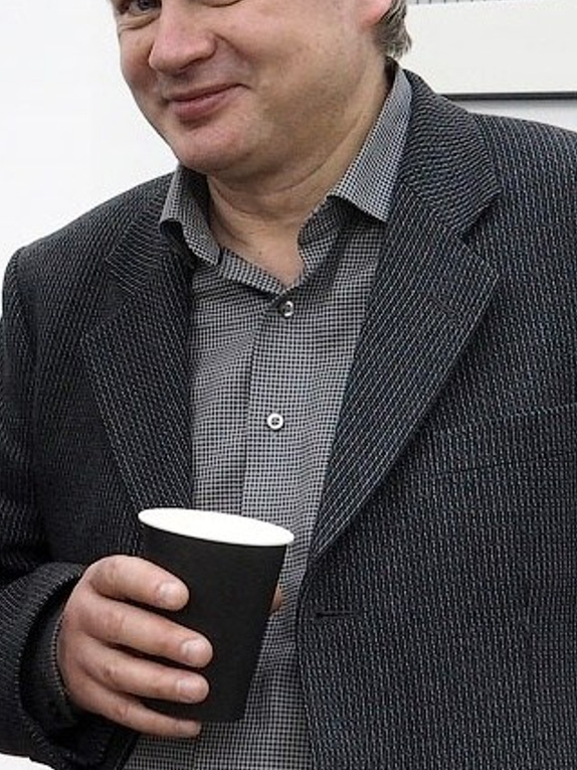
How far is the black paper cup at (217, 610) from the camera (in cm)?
135.4
